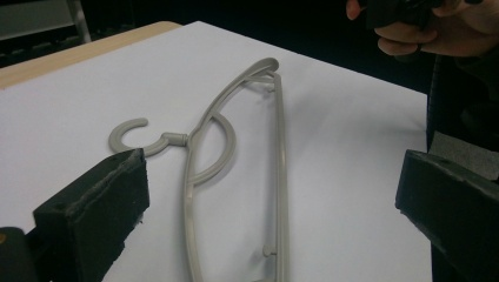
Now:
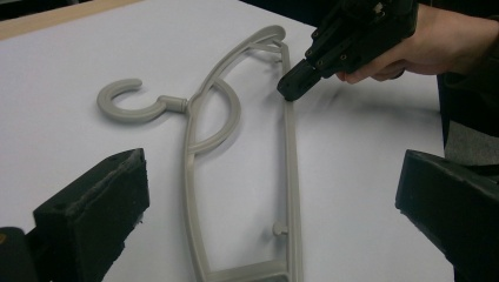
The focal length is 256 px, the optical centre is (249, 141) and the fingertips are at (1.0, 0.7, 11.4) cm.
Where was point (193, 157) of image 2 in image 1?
[192, 187]
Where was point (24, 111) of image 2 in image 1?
[45, 150]
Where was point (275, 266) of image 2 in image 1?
out of view
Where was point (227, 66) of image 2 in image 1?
[224, 99]
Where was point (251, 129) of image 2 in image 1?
[245, 159]
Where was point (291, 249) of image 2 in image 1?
[279, 268]
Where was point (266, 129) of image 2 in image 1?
[259, 157]
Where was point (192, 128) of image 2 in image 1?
[191, 161]
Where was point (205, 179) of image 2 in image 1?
[202, 207]
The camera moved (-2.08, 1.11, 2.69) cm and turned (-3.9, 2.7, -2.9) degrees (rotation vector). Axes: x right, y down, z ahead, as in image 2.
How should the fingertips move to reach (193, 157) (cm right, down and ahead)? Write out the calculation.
Same point in image 1: (192, 187)
Lens distortion: small
With the camera's turn undone = (192, 187) rotated by (3.9, -2.7, 2.9) degrees = (178, 166)
Shift in x = 178 − 193 = -15 px
Pixels from centre = 178 − 249 = -71 px
Depth = (focal length × move right − pixels from centre × move ahead) ÷ shift = (256 × (-2.08) − (-71) × 2.69) ÷ (-15) = (-532.48 − (-190.99)) ÷ (-15) = -341.49 ÷ (-15) = 22.8 cm
Right of the camera = (x − centre x) × depth ÷ focal length = (193 − 249) × 22.8 ÷ 256 = -5.0 cm
Down from the camera = (y − centre y) × depth ÷ focal length = (157 − 141) × 22.8 ÷ 256 = 1.4 cm
Offset = (right, down, depth) − fingertips = (-5.0, 1.4, 22.8) − (1.0, 0.7, 11.4) = (-6.0, 0.7, 11.4) cm
Between the fingers? no
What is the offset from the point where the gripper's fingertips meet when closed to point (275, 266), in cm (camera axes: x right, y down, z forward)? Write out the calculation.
Same point in image 1: out of view, so can't triangulate
Depth ≈ 16.4 cm
Right of the camera = (x − centre x) × depth ÷ focal length = (275 − 249) × 16.4 ÷ 256 = 1.7 cm
Down from the camera = (y − centre y) × depth ÷ focal length = (266 − 141) × 16.4 ÷ 256 = 8.0 cm
Offset = (right, down, depth) − fingertips = (1.7, 8.0, 16.4) − (1.0, 0.7, 11.4) = (0.7, 7.3, 5.0) cm
Between the fingers? no
